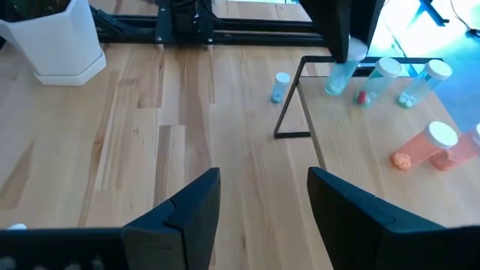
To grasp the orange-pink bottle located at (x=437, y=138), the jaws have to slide right.
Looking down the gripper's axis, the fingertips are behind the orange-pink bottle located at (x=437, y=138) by 0.11 m.
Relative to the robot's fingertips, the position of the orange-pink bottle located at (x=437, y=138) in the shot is higher.
